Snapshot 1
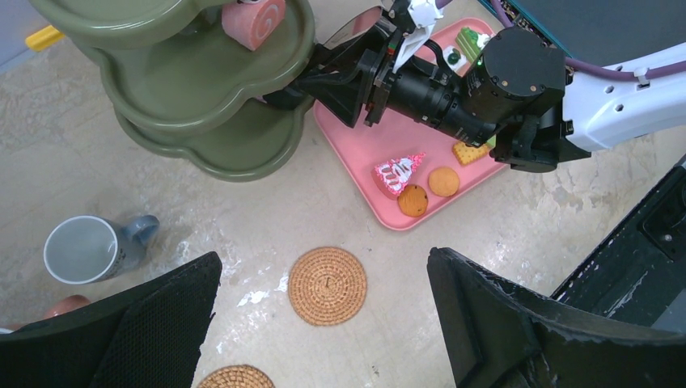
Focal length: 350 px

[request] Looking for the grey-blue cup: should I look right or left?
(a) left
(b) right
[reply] (a) left
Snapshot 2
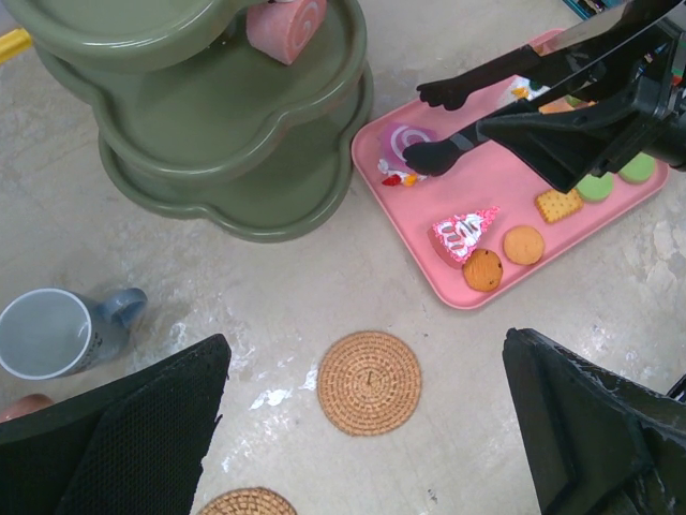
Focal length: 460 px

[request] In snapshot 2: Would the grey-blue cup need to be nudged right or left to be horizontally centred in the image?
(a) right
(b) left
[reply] (a) right
